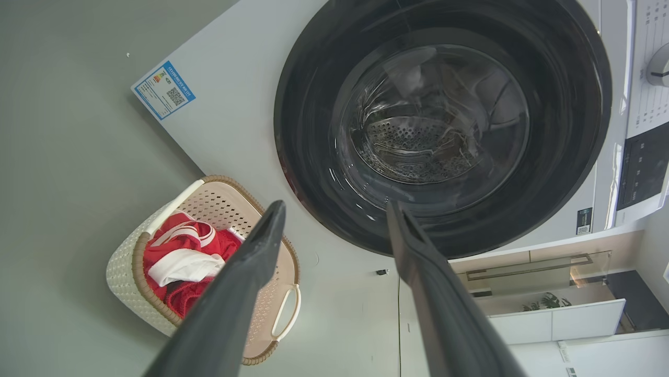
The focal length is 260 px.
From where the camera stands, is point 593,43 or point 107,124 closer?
point 593,43

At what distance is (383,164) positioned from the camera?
0.502 metres

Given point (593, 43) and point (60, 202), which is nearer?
point (593, 43)

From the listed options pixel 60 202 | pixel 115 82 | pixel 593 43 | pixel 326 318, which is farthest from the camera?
pixel 326 318

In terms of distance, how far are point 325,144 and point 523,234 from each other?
15.46 inches

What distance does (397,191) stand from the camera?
0.525 meters

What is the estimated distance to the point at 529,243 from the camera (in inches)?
18.82

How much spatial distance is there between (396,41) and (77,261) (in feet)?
1.784

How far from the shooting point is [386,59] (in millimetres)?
357

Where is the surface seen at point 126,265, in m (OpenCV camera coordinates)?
(-0.269, 0.084, 0.316)

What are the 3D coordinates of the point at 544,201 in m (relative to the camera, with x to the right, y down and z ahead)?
(0.347, 0.002, 0.411)

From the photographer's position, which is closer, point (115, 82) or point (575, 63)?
point (575, 63)

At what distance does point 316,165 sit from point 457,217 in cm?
29.4

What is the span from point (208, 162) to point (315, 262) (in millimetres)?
343

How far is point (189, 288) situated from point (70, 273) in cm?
16.2

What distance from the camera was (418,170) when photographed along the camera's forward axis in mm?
498

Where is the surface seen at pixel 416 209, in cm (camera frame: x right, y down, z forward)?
(16.5, 1.9, 52.0)

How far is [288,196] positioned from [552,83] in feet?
1.465

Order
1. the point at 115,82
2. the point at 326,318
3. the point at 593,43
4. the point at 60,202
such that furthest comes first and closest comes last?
the point at 326,318 → the point at 115,82 → the point at 60,202 → the point at 593,43

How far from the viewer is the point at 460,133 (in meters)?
0.433

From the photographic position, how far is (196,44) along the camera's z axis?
0.386 m

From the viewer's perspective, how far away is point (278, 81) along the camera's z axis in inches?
15.44

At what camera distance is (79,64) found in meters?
0.399
